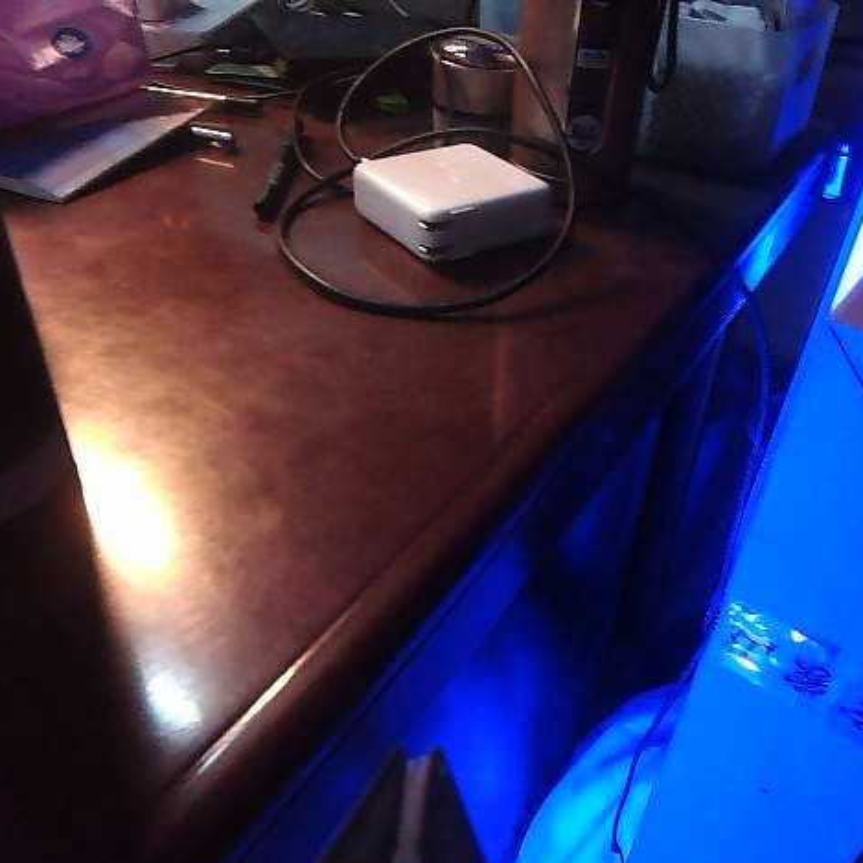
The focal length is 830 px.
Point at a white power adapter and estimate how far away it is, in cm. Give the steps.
Pixel: (453, 201)
Opposite edges: (367, 217), (546, 186)
Apparent span = √((546 - 367)² + (217 - 186)²) = 182 px
Physical span ≈ 9.5 cm
Depth = focal length · physical span / apparent span = 830 · 9.5 / 182 = 43.3 cm
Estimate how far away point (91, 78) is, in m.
0.494
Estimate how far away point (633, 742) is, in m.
0.821
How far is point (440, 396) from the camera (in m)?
0.323
